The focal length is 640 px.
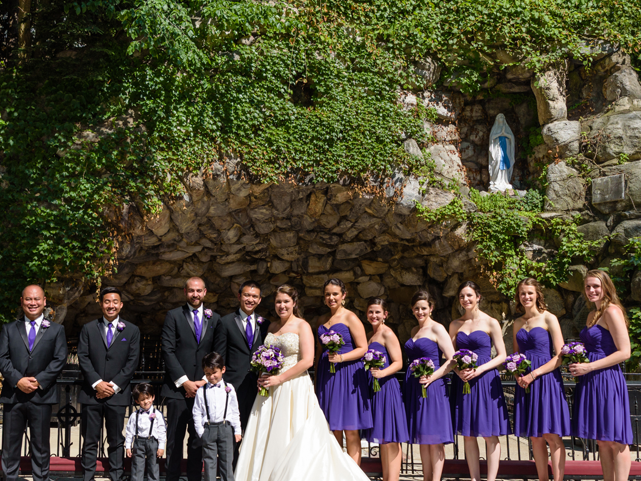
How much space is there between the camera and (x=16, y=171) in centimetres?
913

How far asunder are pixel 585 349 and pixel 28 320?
4772 mm

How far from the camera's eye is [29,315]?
5.35 metres

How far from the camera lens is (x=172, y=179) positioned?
31.4ft

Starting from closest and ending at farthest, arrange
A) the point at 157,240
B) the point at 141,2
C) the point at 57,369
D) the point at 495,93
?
the point at 57,369 → the point at 141,2 → the point at 157,240 → the point at 495,93

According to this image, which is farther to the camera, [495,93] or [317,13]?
[495,93]

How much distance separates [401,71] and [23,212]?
21.5 feet

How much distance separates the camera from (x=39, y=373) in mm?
5294

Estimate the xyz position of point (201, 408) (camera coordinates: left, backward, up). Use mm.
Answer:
(1010, -5323, -1421)

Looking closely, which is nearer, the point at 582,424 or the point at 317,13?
the point at 582,424

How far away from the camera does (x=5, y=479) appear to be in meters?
5.17

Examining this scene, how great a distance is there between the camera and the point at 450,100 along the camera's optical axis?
12024mm

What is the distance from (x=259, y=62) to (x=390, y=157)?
264 cm

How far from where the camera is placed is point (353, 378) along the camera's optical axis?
577cm

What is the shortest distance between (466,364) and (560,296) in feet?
22.3

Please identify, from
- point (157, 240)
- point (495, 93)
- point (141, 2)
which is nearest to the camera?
point (141, 2)

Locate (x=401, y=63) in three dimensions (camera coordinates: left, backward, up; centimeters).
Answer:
(-132, -1107, 300)

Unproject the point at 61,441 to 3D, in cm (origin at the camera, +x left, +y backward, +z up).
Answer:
(375, -888, -292)

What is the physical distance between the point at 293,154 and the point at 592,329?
575 cm

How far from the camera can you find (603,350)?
5.58 metres

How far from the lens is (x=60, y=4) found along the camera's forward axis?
375 inches

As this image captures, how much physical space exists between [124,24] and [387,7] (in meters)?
4.66

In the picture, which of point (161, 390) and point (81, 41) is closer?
point (161, 390)
